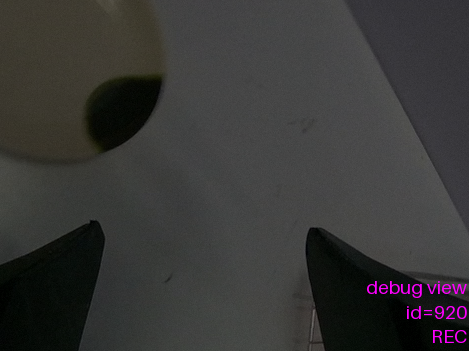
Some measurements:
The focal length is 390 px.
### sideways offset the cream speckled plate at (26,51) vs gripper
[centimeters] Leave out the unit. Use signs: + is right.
-11.5

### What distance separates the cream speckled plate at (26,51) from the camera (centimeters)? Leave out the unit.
23.9

